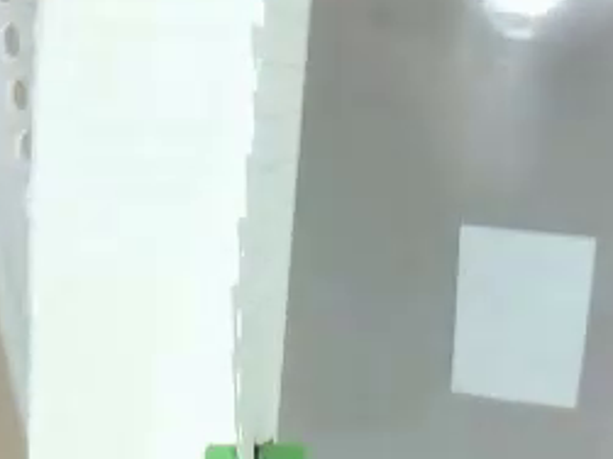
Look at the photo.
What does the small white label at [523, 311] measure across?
4 centimetres.

